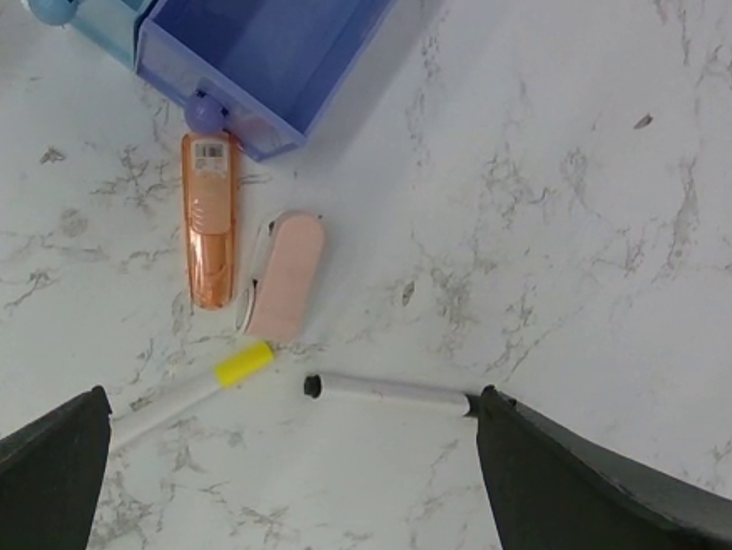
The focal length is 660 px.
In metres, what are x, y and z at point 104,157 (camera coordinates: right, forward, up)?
(-0.124, 0.303, 0.056)

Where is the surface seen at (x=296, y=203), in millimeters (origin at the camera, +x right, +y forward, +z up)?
(-36, 336, 36)

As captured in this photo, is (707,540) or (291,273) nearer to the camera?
(707,540)

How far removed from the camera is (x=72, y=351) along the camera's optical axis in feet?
0.989

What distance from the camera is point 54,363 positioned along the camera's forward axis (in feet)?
0.980

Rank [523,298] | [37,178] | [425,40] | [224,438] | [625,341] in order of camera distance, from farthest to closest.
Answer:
[625,341], [523,298], [425,40], [224,438], [37,178]

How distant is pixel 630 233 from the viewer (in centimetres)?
40.3

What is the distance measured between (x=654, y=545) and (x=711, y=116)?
0.402 metres

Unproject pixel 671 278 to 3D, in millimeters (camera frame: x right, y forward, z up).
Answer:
(183, 414, -3)

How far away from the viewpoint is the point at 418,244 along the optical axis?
0.359 meters

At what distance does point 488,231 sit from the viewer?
37.2cm

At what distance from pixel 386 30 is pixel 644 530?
0.311m

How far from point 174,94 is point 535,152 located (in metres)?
0.200

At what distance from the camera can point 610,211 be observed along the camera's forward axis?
39.8 cm

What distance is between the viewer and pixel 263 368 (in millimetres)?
333

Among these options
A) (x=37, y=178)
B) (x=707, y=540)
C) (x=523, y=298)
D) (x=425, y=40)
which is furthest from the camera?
(x=523, y=298)

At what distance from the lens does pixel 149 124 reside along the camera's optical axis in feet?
1.017

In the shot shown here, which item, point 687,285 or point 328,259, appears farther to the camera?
point 687,285

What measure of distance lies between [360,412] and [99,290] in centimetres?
15.0

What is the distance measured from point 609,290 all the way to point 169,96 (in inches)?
10.63

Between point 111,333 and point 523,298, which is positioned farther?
point 523,298

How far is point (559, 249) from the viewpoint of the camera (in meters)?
0.388

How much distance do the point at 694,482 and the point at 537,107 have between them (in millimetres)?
258
